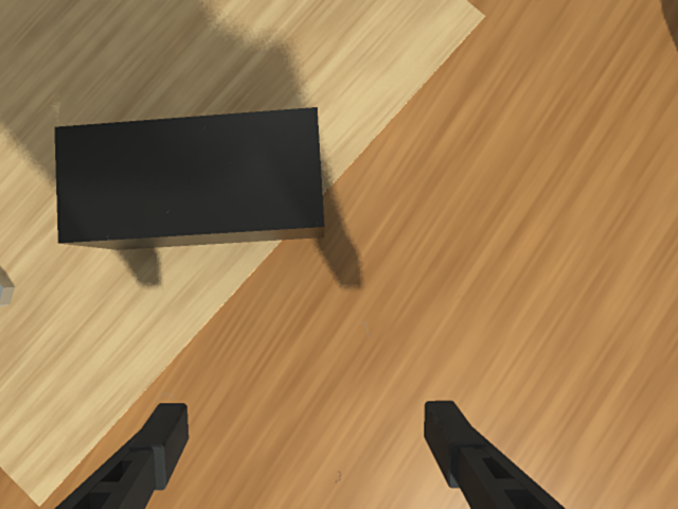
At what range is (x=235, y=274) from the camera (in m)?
0.175

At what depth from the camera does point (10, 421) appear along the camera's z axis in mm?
169

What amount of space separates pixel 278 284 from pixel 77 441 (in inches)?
4.16

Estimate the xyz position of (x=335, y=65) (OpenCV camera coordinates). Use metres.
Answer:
(-0.002, -0.079, 0.181)

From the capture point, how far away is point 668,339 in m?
0.183

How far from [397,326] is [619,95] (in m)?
0.130

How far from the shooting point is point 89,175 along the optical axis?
0.134 m

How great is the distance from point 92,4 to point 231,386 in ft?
0.572

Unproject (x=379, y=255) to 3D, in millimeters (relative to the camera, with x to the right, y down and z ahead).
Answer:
(16, 0, 180)

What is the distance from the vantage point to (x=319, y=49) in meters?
0.181

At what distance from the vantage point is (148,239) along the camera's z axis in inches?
5.43

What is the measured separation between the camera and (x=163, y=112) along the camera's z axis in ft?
0.580

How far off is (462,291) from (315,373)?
69 millimetres

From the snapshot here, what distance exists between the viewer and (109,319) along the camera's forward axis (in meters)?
0.172

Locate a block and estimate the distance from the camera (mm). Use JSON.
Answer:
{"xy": [190, 180], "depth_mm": 136}
